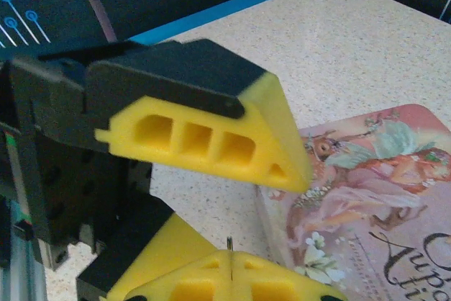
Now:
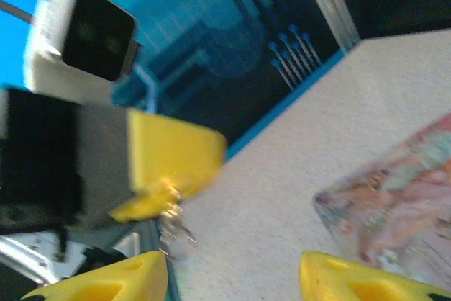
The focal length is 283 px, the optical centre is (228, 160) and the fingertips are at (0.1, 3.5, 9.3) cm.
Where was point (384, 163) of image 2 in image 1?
[337, 131]
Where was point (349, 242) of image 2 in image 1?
[278, 211]
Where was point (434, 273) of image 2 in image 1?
[356, 271]
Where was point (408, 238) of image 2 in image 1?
[340, 226]
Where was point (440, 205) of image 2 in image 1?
[380, 201]
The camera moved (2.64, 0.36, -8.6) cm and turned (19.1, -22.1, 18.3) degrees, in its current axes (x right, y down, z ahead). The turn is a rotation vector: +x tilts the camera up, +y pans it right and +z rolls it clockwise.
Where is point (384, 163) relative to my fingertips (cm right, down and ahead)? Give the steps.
Same point in image 1: (337, 131)
Lens distortion: small
Without the rotation = (337, 131) rotated by (-19.1, 22.1, -18.3) degrees = (488, 168)
Disparity in x = 488 - 384 = 104 px
Pixels from centre = 488 - 228 = 260 px
Depth = (focal length · move right - pixels from centre · move ahead) / disparity = (283 · 2.64 - 260 · (-8.6)) / 104 = (747.12 - (-2236)) / 104 = 2983.12 / 104 = 28.7 cm
Right of the camera ≈ 16.0 cm
Down from the camera ≈ 0.3 cm
From the fingertips = (right, down, depth) - fingertips = (16.0, 0.3, 28.7) - (0.1, 3.5, 9.3) = (15.9, -3.2, 19.4) cm
Would the fingertips close on that exact spot? no
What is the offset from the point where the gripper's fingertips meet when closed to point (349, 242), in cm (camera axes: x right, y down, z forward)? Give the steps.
Same point in image 1: (278, 211)
Lens distortion: small
Without the rotation = (278, 211) rotated by (-19.1, 22.1, -18.3) degrees = (459, 292)
Disparity in x = 459 - 349 = 110 px
Pixels from centre = 459 - 228 = 231 px
Depth = (focal length · move right - pixels from centre · move ahead) / disparity = (283 · 2.64 - 231 · (-8.6)) / 110 = (747.12 - (-1986.6)) / 110 = 2733.72 / 110 = 24.9 cm
Right of the camera = (x - centre x) · depth / focal length = (349 - 228) · 24.9 / 283 = 10.6 cm
Down from the camera = (y - centre y) · depth / focal length = (242 - 160) · 24.9 / 283 = 7.2 cm
From the fingertips = (right, down, depth) - fingertips = (10.6, 7.2, 24.9) - (0.1, 3.5, 9.3) = (10.5, 3.7, 15.6) cm
Would the fingertips close on that exact spot? no
